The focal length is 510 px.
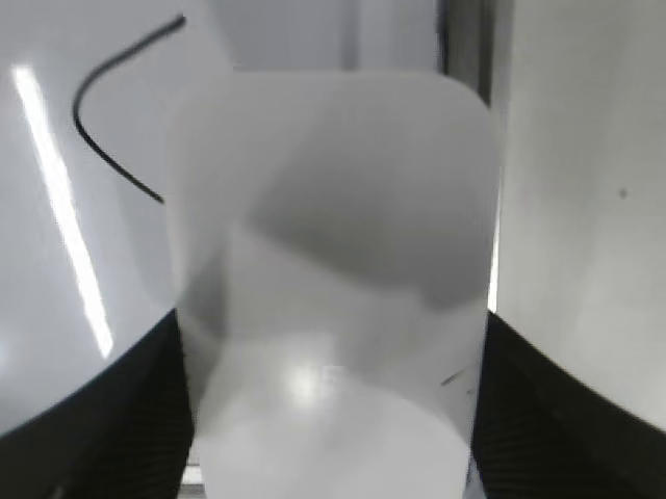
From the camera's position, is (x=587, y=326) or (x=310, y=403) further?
(x=587, y=326)

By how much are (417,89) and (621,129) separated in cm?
10.2

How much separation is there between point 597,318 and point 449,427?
0.11 metres

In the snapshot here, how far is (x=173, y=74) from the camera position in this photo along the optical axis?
147mm

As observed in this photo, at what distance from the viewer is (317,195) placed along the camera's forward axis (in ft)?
0.29

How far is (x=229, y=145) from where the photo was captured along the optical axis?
87 mm

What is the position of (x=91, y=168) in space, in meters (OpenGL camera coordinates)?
(-0.077, 0.019, -0.161)

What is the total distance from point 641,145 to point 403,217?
0.11 metres

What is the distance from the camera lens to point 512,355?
0.301 ft

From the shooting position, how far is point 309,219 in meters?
0.09

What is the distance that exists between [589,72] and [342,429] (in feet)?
0.40

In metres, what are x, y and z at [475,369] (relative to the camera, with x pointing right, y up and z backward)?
(0.028, -0.028, -0.102)

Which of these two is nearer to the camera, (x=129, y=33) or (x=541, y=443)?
(x=541, y=443)

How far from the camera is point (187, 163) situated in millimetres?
89

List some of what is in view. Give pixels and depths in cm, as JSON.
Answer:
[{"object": "eraser", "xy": [333, 208], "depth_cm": 9.0}]

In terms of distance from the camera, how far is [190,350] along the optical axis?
0.10m

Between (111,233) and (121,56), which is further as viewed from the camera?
(111,233)

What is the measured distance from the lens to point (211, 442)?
0.354 ft
